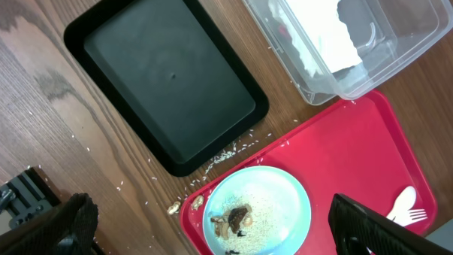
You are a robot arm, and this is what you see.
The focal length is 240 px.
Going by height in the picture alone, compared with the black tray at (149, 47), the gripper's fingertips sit lower.
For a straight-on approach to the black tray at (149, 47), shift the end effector 10.1 cm to the left and 0.5 cm up.
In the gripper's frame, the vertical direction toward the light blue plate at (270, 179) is down.
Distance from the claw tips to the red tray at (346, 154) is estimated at 41.8 cm.
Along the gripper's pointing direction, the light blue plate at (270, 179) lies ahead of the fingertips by 26.2 cm.
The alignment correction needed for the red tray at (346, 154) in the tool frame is 24.0 cm to the right and 17.5 cm down.
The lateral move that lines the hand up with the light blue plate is 9.8 cm to the right.
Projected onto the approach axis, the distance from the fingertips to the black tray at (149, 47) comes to 32.9 cm.
